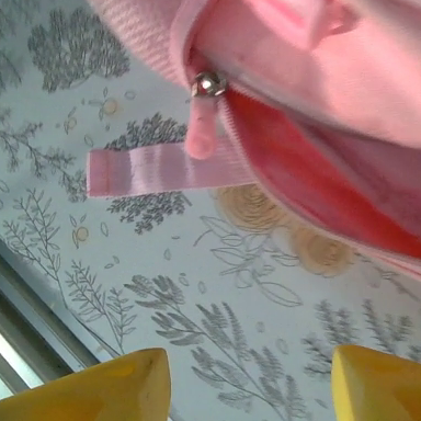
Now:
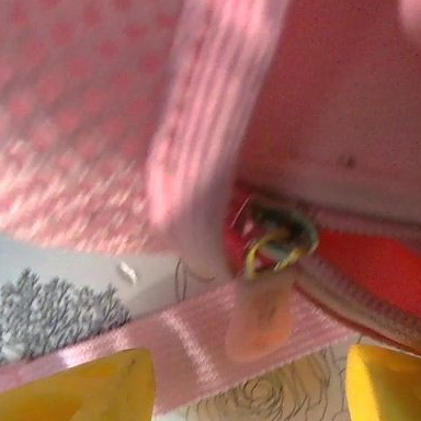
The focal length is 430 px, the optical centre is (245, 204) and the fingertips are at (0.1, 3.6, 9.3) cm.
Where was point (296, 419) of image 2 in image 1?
[272, 211]
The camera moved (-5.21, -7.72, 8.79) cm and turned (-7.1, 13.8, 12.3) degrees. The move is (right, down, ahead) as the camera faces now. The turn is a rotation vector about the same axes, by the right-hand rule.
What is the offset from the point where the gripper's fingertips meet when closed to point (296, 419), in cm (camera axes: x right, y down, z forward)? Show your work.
In image 1: (272, 211)
Lens distortion: small
Corrected for the turn = (272, 211) rotated by (7.1, -13.8, -12.3) degrees = (163, 163)
Shift in y = 163 − 419 = -256 px
Pixels from centre = 163 − 204 = -41 px
Depth = (focal length × move down − pixels from centre × move ahead) ÷ shift = (430 × (-7.72) − (-41) × 8.79) ÷ (-256) = (-3319.6 − (-360.39)) ÷ (-256) = -2959.21 ÷ (-256) = 11.6 cm
Right of the camera = (x − centre x) × depth ÷ focal length = (296 − 245) × 11.6 ÷ 430 = 1.4 cm
Down from the camera = (y − centre y) × depth ÷ focal length = (419 − 204) × 11.6 ÷ 430 = 5.8 cm
Offset = (right, down, depth) − fingertips = (1.4, 5.8, 11.6) − (0.1, 3.6, 9.3) = (1.3, 2.2, 2.3) cm
Would the fingertips close on that exact spot? no
